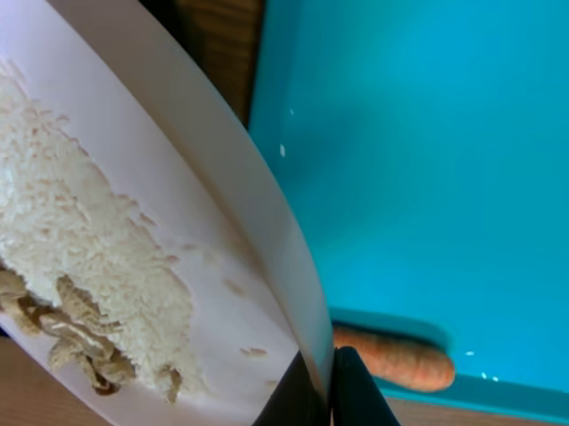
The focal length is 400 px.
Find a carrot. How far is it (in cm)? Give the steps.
Pixel: (402, 361)
Opposite edges: (387, 379), (397, 339)
Span in the image = sqrt((397 - 387)**2 + (379 - 339)**2) = 41 px
True span ~ 2.5 cm
Distance from the camera = focal length * true span / span in the image = 400 * 2.5 / 41 = 24.4 cm
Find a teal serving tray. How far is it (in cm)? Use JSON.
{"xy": [487, 133], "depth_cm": 20.4}
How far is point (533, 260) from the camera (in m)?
0.24
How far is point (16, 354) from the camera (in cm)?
27.0
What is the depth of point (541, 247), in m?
0.23
